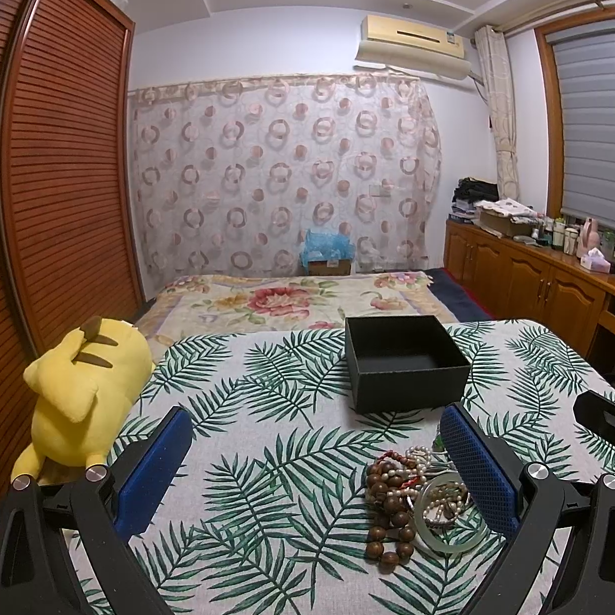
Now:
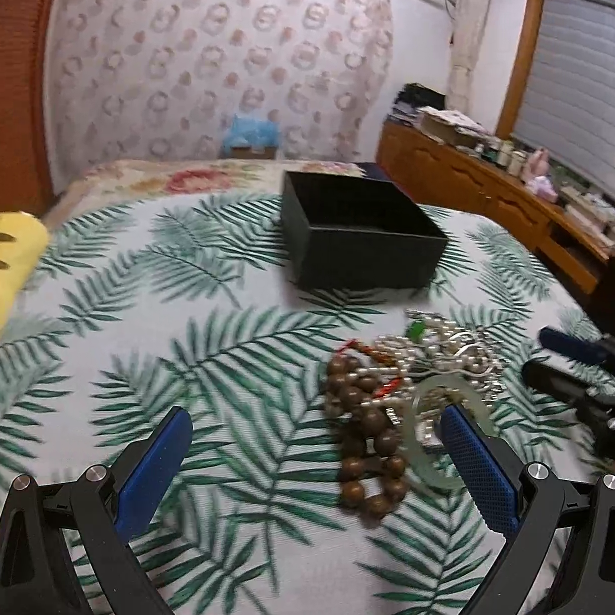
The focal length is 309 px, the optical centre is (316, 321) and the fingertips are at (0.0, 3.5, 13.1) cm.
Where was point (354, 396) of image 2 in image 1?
[381, 488]
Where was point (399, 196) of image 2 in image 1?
[439, 328]
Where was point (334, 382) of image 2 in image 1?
[370, 479]
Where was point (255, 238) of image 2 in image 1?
[326, 373]
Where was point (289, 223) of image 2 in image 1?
[350, 361]
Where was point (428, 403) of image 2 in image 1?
[441, 494]
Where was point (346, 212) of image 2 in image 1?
[394, 348]
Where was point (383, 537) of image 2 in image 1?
[391, 580]
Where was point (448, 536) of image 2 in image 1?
[443, 586]
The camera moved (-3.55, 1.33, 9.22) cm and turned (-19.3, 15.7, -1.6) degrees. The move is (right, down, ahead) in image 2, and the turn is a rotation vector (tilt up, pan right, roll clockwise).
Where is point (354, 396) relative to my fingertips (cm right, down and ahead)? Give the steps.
Match in image 1: (381, 488)
Lens distortion: too large to triangulate
Depth by eye ≈ 16.4 cm
Right of the camera = (x - centre x) · depth / focal length = (354 - 316) · 16.4 / 309 = 2.0 cm
Down from the camera = (y - centre y) · depth / focal length = (396 - 321) · 16.4 / 309 = 4.0 cm
Offset = (right, down, depth) - fingertips = (2.0, 4.0, 16.4) - (0.0, 3.5, 13.1) = (2.0, 0.5, 3.3) cm
Would closing now pinch that exact spot? no
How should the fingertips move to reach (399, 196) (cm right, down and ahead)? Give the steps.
Match in image 1: (439, 328)
Lens distortion: large, but it mostly cancels out here
Corrected for the turn = (439, 328) rotated by (19.3, -15.7, 1.6) degrees = (353, 225)
Disparity in x = 353 - 399 = -46 px
Pixels from centre = 353 - 316 = 37 px
Depth = (focal length · move right - pixels from centre · move ahead) / disparity = (309 · (-3.55) - 37 · 9.22) / (-46) = (-1096.95 - 341.14) / (-46) = -1438.09 / (-46) = 31.3 cm
Right of the camera ≈ 9.2 cm
Down from the camera ≈ -13.8 cm
Offset = (right, down, depth) - fingertips = (9.2, -13.8, 31.3) - (0.0, 3.5, 13.1) = (9.2, -17.3, 18.2) cm
Would closing now pinch that exact spot? no
